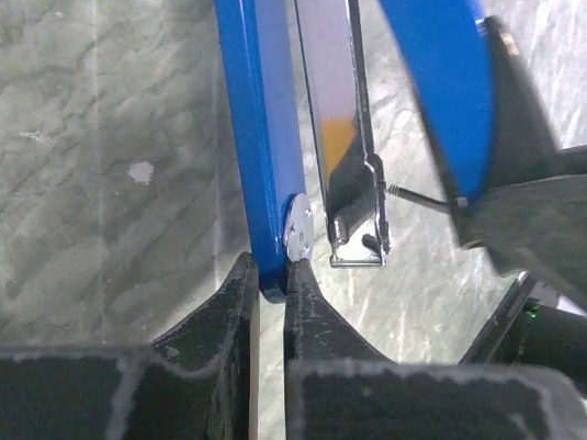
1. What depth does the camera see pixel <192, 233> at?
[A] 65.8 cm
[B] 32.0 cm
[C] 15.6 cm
C
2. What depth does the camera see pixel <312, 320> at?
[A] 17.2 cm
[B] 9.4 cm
B
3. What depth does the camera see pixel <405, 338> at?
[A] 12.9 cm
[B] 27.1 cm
B
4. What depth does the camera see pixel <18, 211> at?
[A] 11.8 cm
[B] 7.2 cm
A
